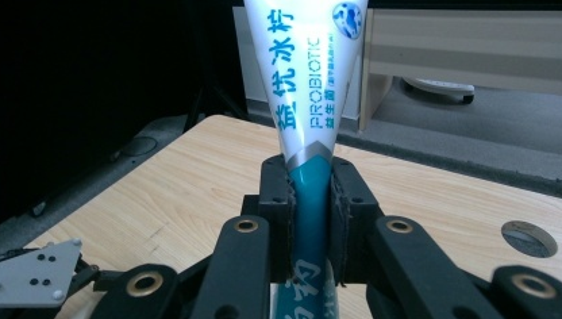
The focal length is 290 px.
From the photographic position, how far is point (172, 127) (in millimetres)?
1672

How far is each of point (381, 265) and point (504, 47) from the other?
4.379ft

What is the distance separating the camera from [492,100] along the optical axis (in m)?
1.677

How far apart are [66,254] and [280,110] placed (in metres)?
0.249

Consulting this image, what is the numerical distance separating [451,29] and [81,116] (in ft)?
4.915

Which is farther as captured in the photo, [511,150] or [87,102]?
[511,150]

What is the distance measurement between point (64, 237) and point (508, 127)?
1.817 meters

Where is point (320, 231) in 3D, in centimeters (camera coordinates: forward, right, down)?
(9.0, 1.2, 2.2)

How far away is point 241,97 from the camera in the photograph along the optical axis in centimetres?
172.6

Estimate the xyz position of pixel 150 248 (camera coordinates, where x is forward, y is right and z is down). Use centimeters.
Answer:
(36.9, -16.5, 11.2)

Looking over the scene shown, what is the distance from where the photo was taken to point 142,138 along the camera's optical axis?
63.48 inches

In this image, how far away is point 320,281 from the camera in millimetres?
90

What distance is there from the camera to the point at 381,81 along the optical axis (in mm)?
1630

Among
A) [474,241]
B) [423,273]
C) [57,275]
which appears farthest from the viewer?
[474,241]

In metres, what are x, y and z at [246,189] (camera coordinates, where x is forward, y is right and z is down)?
(0.435, -0.051, 0.045)

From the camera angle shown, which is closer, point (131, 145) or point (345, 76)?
point (345, 76)

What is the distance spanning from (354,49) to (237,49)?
5.211 feet

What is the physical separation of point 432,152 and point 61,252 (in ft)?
4.797

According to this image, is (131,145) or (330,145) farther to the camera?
(131,145)

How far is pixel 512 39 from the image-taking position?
1.035 m

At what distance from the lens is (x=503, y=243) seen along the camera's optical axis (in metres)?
0.324

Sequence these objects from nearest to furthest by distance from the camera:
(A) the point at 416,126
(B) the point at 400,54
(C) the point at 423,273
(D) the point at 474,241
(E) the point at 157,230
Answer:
(C) the point at 423,273 < (D) the point at 474,241 < (E) the point at 157,230 < (B) the point at 400,54 < (A) the point at 416,126

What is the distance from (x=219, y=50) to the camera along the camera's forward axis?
1473 millimetres
